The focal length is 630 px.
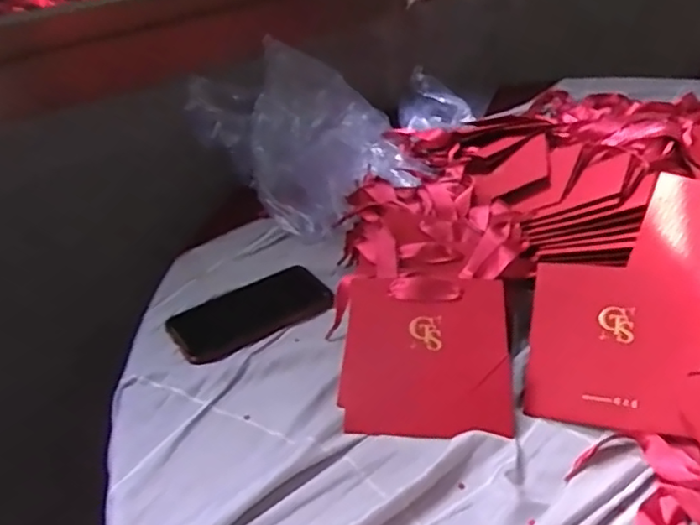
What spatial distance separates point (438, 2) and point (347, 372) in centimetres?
77.9

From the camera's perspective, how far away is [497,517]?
1.491ft

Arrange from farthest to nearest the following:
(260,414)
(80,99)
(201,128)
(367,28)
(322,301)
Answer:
(367,28)
(201,128)
(80,99)
(322,301)
(260,414)

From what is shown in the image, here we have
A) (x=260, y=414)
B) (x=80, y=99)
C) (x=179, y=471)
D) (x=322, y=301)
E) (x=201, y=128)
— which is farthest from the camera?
(x=201, y=128)

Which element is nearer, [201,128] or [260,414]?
[260,414]

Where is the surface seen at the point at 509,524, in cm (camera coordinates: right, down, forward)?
(11.5, 18.8, 44.8)

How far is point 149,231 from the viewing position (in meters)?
0.899

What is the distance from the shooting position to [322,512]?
18.48 inches

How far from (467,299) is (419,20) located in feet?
2.242

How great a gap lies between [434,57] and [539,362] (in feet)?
2.484

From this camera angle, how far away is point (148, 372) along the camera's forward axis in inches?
22.73

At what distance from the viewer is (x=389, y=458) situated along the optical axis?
0.501 metres

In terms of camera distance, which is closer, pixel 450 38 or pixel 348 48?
pixel 348 48

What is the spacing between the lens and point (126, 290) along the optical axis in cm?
96.7

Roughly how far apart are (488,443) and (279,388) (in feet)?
0.623

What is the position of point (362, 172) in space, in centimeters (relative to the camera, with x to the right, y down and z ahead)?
(1.6, -11.9, 82.4)

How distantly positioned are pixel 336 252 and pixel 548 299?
0.255m

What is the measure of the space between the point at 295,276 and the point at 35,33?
1.155 feet

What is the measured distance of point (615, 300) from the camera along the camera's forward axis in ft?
1.791

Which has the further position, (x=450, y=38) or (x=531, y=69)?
(x=531, y=69)

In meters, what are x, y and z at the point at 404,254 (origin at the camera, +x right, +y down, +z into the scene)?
(0.054, -0.008, 0.619)

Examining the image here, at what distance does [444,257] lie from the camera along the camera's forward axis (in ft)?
1.995

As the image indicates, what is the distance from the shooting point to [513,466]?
0.487 metres
